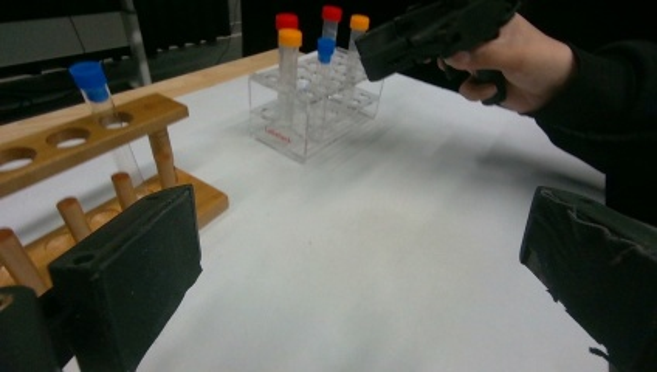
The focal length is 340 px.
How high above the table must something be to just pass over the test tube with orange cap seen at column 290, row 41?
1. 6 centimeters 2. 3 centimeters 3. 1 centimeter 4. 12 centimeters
4.
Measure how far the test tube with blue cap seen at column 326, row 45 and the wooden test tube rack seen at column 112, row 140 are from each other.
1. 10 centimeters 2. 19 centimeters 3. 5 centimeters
2.
